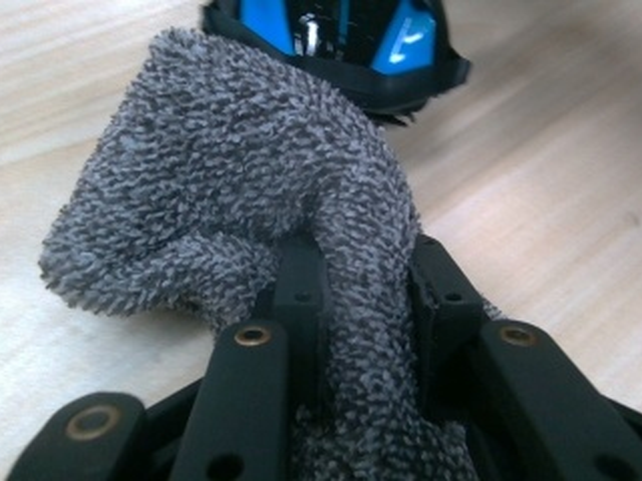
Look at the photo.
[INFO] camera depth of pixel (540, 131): 6 in
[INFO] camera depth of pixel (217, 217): 4 in
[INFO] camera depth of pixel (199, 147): 3 in
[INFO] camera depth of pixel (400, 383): 3 in
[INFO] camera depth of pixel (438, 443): 3 in
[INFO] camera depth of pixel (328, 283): 3 in
